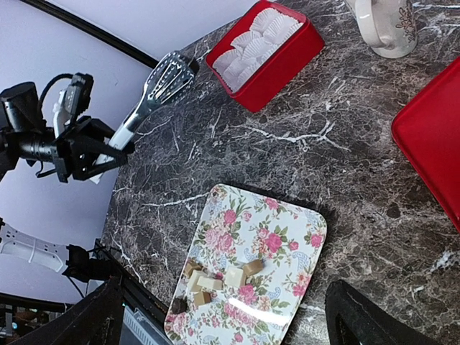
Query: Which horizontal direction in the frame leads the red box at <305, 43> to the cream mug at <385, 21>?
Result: right
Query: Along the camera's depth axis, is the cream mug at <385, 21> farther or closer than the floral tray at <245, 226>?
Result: closer
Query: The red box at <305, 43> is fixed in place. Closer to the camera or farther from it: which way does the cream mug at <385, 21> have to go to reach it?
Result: farther
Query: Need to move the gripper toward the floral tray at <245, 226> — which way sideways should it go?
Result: right
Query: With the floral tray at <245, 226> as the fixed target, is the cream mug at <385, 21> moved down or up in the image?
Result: down
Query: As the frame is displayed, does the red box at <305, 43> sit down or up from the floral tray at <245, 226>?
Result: up
